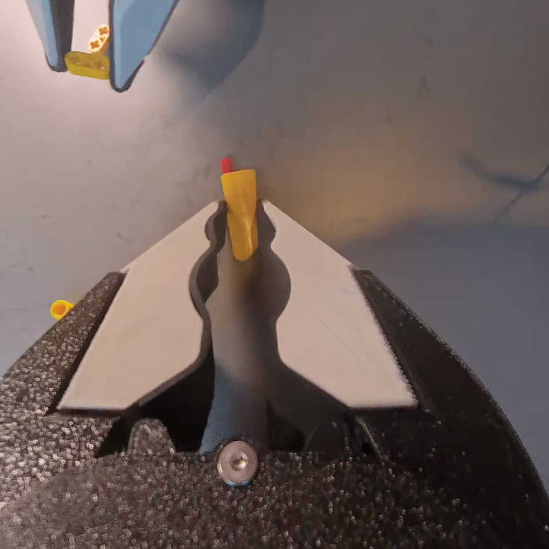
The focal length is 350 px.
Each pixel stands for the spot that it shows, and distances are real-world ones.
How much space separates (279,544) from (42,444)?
0.041m

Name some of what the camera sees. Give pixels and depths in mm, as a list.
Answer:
- shiny metal screw (237,465): 59 mm
- red plastic pin (226,164): 150 mm

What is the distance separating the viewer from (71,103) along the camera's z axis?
0.155m

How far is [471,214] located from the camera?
154 millimetres

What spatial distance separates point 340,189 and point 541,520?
0.400 ft

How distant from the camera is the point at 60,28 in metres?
0.099

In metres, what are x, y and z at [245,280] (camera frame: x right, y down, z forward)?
(-0.014, 0.001, 0.152)

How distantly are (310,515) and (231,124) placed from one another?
0.148m

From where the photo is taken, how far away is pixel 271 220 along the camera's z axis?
0.120m

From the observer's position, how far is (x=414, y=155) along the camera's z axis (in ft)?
0.508

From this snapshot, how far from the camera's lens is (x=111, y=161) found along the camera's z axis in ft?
0.504

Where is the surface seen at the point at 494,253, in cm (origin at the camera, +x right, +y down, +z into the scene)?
(9.0, -1.1, 15.3)

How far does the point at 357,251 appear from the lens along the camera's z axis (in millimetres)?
153

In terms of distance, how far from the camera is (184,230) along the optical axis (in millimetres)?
111

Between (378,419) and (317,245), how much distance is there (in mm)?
54
